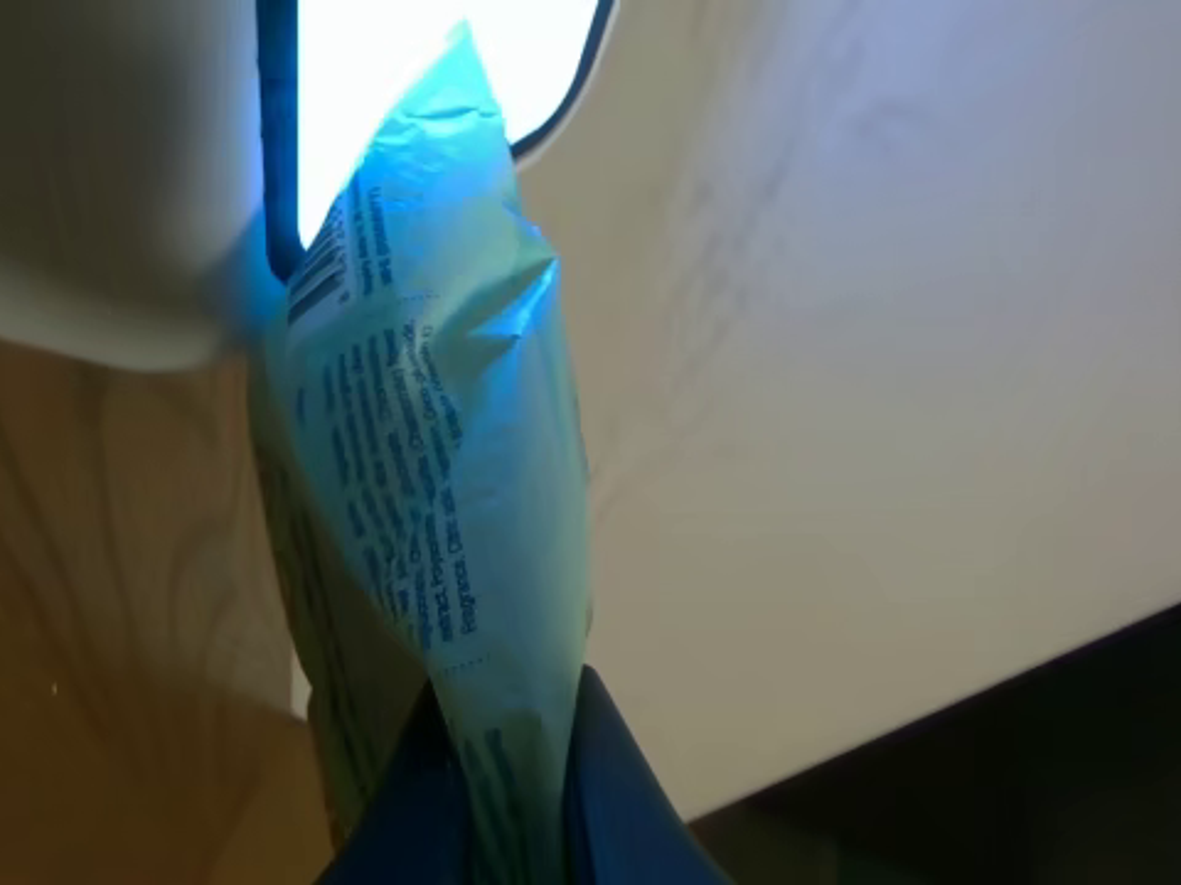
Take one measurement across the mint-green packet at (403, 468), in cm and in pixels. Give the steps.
True size ≈ 3.7 cm
Edge pixels: (264, 488), (578, 444)
Size in pixels = √((578 − 264)² + (488 − 444)²) = 317 px
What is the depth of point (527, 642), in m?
0.075
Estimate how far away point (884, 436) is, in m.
0.261
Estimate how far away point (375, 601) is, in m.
0.080
